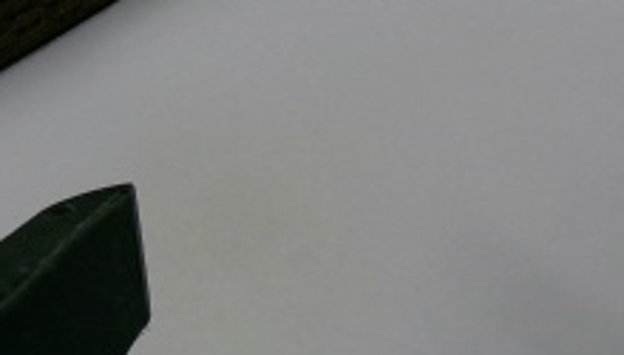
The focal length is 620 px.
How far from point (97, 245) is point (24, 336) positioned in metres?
0.02

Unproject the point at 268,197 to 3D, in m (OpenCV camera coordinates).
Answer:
(-0.019, 0.009, 0.279)

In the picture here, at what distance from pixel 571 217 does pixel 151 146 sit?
0.21 meters

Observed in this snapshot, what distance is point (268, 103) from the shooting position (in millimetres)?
324

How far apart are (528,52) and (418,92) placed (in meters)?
0.06

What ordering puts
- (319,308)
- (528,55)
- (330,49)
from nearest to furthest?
1. (319,308)
2. (528,55)
3. (330,49)

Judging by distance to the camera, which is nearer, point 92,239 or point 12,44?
point 92,239

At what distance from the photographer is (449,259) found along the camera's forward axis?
0.23m

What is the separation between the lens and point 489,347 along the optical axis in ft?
0.66

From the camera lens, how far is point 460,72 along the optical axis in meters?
0.29

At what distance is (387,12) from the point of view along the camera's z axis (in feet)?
1.13

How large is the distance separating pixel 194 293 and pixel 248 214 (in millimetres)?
41

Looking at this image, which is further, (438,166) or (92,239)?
(438,166)

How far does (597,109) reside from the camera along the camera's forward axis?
0.821 feet

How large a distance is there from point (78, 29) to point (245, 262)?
271 millimetres

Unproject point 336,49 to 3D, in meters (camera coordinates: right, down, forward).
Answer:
(0.014, -0.070, 0.337)

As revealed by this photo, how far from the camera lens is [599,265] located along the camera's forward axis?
205 mm

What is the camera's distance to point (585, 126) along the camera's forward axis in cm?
24.7

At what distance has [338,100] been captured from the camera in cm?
30.8

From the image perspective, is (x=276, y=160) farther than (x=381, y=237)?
Yes

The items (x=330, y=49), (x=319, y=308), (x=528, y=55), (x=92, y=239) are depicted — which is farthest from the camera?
(x=330, y=49)

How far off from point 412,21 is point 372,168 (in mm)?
107

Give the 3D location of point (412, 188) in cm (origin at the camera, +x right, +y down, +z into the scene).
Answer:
(4.3, 0.5, 25.6)
